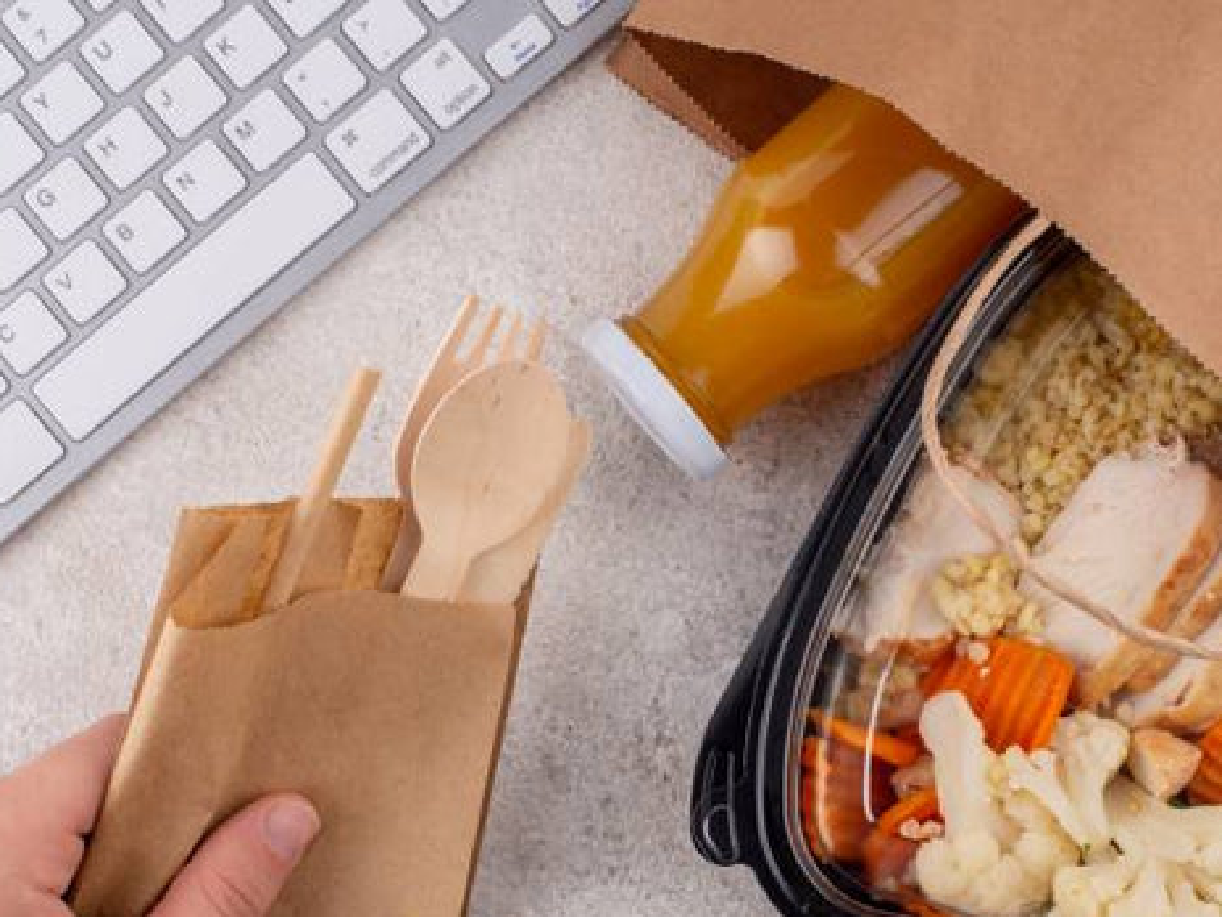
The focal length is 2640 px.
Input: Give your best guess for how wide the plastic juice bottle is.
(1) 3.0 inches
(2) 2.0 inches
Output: 2
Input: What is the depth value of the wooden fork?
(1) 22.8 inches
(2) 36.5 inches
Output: 1
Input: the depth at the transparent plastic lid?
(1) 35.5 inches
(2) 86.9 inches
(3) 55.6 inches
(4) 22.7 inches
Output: 4
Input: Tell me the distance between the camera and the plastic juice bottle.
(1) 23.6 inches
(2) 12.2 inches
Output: 1
